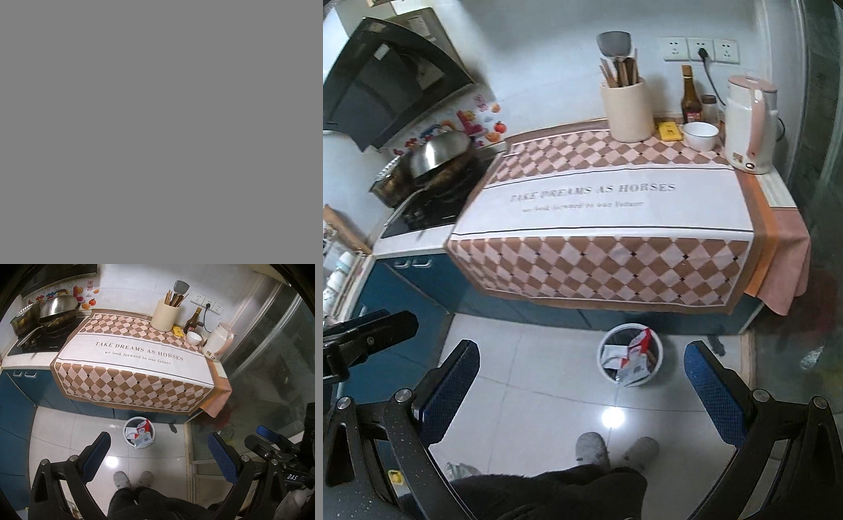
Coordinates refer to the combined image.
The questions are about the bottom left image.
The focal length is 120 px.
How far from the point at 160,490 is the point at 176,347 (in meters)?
1.267

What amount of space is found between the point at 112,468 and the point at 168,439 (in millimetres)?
654

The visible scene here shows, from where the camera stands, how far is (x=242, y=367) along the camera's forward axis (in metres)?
0.723

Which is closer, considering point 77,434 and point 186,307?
point 186,307

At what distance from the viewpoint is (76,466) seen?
0.204 feet

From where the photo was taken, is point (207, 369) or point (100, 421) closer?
point (207, 369)

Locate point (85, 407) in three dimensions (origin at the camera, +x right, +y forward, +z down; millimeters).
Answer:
(-624, 894, 85)

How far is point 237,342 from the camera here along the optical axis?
724 mm

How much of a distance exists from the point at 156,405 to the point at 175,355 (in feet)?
1.066

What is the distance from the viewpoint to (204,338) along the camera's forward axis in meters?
0.891

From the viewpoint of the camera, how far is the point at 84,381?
1.736 feet

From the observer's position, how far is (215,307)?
696 mm

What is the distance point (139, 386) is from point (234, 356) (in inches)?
30.42

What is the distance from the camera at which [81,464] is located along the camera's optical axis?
2.61 inches

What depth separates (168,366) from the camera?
0.602m

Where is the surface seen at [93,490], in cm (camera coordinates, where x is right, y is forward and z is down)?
(-61.2, 75.9, 87.5)

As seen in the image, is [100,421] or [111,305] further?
[100,421]
